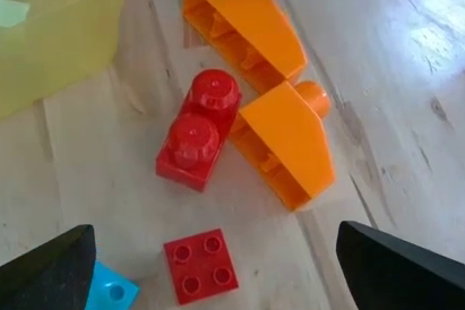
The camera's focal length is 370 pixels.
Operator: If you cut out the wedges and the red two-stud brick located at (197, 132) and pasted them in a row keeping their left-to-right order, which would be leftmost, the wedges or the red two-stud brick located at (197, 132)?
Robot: the red two-stud brick
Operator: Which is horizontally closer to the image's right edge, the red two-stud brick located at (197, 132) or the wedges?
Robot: the wedges
